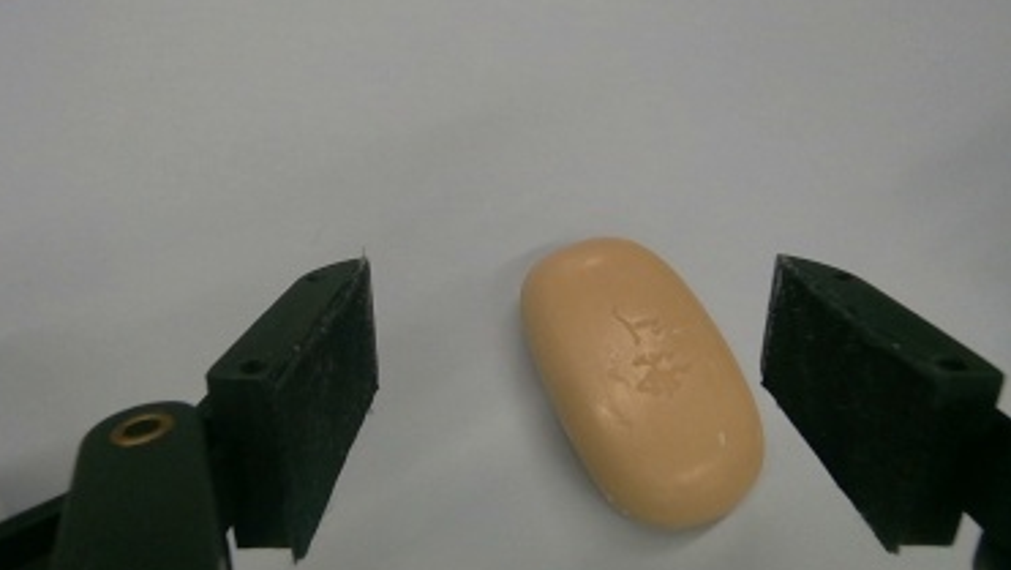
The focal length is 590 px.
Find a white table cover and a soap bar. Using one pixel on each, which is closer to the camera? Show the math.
White table cover: pixel (478, 99), depth ~ 25.3 cm
Soap bar: pixel (641, 377), depth ~ 16.7 cm
Compare the depths: 16.7 < 25.3
Answer: soap bar
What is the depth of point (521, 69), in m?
0.265
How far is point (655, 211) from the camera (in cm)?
23.0
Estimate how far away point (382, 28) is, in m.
0.272
